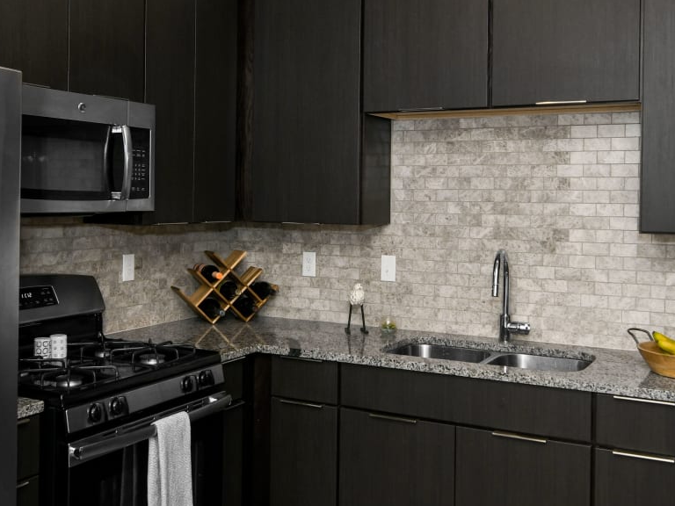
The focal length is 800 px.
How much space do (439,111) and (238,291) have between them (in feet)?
4.17

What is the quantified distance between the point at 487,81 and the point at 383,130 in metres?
0.64

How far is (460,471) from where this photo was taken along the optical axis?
9.24ft

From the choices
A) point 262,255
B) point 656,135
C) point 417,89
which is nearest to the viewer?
point 656,135

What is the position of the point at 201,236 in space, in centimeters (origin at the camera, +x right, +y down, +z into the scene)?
(-60, -9, 385)

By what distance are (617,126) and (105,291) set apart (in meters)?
2.14

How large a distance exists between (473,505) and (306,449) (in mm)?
698

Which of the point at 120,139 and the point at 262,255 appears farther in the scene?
the point at 262,255

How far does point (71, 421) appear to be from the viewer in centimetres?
240

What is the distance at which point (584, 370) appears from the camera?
2693 millimetres

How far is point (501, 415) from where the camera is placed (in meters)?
2.71

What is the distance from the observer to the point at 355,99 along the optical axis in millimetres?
3231

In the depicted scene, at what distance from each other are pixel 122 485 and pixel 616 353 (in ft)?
5.76

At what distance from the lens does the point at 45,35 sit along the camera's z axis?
265 centimetres

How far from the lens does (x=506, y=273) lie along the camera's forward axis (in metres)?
3.17

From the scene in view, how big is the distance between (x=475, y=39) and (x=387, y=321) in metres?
1.28

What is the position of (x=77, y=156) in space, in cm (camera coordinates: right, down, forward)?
(-82, -32, 273)

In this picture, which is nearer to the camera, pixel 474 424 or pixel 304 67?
pixel 474 424

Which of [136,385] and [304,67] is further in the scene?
[304,67]

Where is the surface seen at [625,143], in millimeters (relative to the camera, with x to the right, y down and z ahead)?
(1114, -420, 2919)

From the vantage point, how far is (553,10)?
2730 millimetres

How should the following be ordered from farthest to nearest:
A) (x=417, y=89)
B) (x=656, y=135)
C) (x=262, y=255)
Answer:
(x=262, y=255), (x=417, y=89), (x=656, y=135)

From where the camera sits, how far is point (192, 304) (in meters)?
3.64
